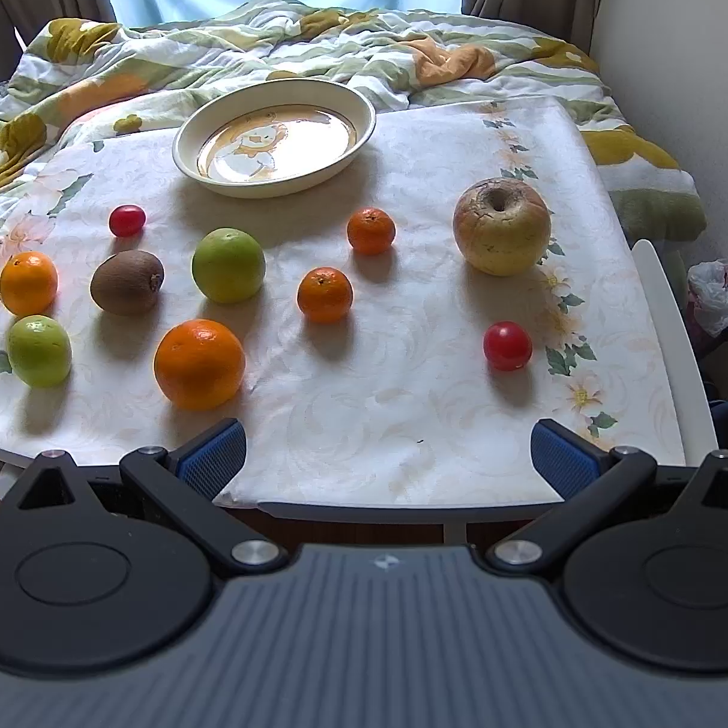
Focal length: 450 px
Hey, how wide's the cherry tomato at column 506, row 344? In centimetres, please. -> ~3.1 cm
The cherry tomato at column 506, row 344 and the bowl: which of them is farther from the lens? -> The bowl
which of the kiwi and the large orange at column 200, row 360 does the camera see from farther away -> The kiwi
